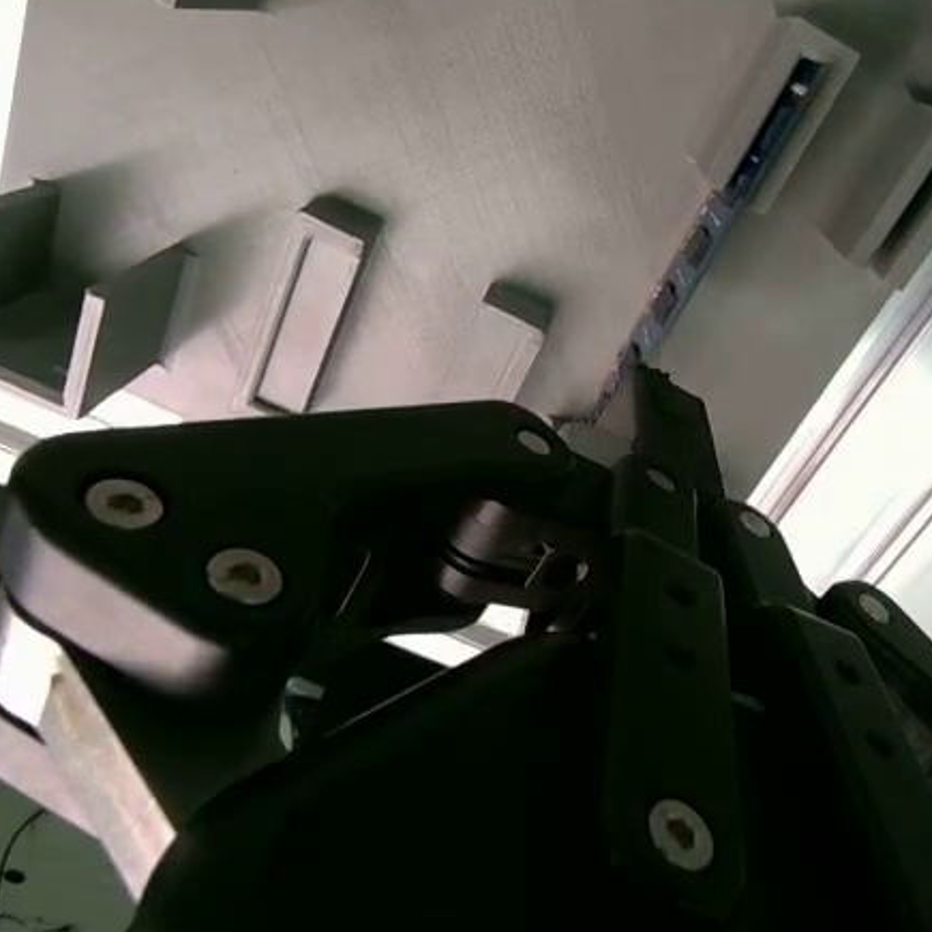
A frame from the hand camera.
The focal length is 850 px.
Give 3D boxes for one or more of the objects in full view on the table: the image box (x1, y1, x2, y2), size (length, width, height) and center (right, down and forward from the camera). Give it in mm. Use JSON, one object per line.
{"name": "gray slotted block", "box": [690, 17, 859, 212], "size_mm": [35, 18, 27], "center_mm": [63, -76, 175]}

